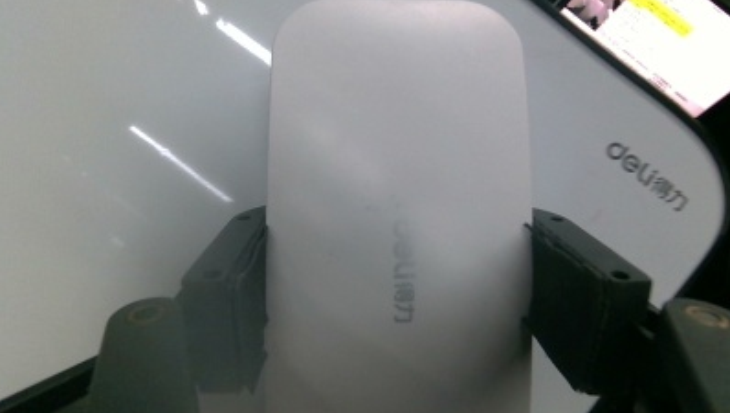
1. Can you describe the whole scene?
Two dark gripper jaws hold a pale, rounded block with a deli logo on it. Behind it is a glossy white board with rounded corners, a dark edge and the same brand name, with streaks of light reflected on its surface. Part of a bright screen or printed page shows in the top right corner.
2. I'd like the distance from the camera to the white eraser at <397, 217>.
8.7 cm
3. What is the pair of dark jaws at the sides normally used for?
They are used to grip and hold objects.
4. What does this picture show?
It shows a gripper holding a pale, rounded deli-branded block in front of a glossy white board.
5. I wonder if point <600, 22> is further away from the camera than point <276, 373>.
yes
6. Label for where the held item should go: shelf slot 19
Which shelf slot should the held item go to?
Shelf slot 19
